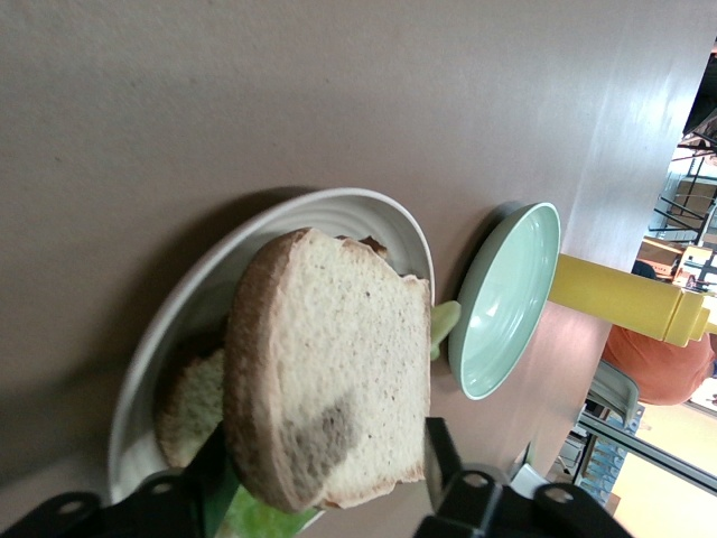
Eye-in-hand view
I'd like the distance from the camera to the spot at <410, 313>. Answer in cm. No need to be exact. 19 centimeters
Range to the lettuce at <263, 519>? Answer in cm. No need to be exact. 20 centimeters
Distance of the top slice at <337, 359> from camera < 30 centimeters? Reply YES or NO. YES
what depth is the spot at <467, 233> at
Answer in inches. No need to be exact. 14 inches
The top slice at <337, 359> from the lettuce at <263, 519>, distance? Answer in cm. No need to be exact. 10 centimeters
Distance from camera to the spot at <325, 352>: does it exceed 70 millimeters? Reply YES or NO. YES
